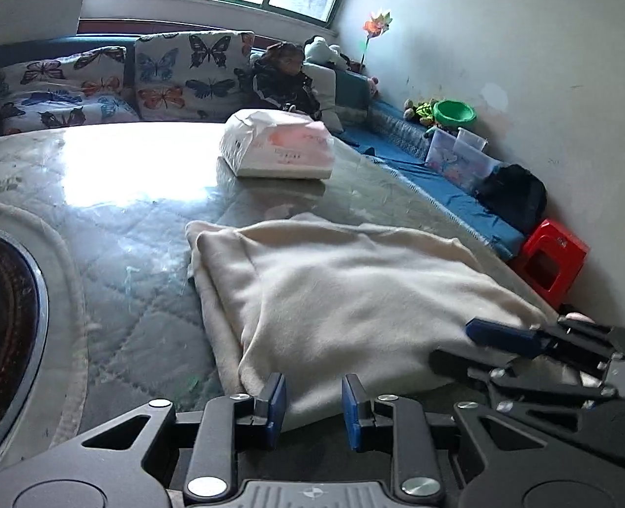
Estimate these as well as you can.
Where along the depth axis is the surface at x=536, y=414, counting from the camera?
about 5.1 inches
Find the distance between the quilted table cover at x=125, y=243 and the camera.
about 9.7 inches
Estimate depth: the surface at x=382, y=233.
about 12.7 inches
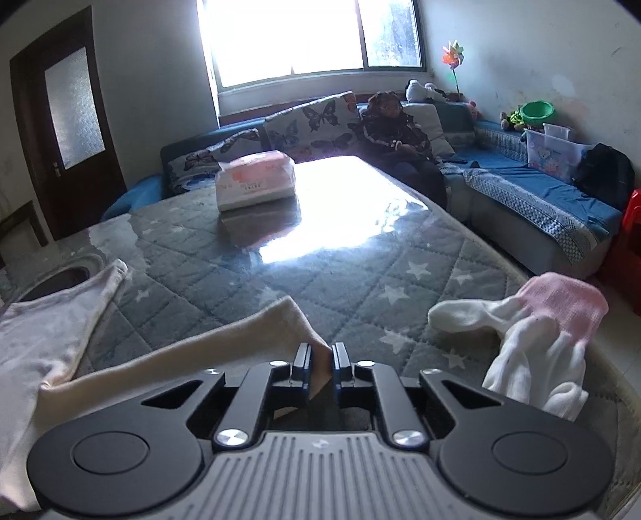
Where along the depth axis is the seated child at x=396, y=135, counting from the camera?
about 66.9 inches
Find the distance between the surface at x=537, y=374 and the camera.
about 5.1 inches
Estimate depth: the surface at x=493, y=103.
about 74.5 inches
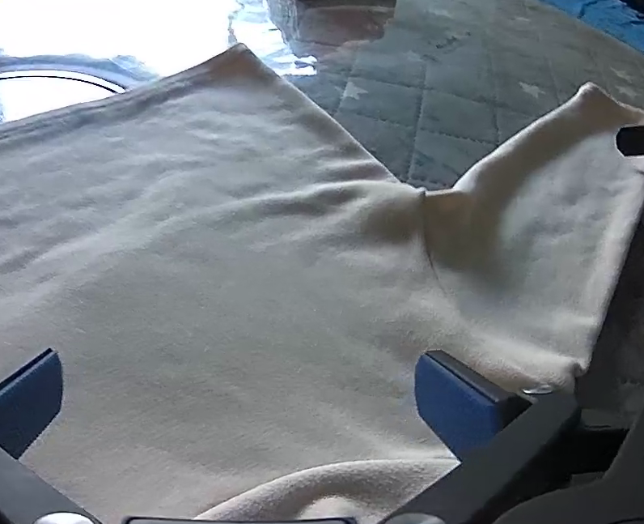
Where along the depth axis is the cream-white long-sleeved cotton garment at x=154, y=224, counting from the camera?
about 10.8 inches
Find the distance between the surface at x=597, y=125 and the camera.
about 15.0 inches
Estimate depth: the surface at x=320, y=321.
about 9.3 inches
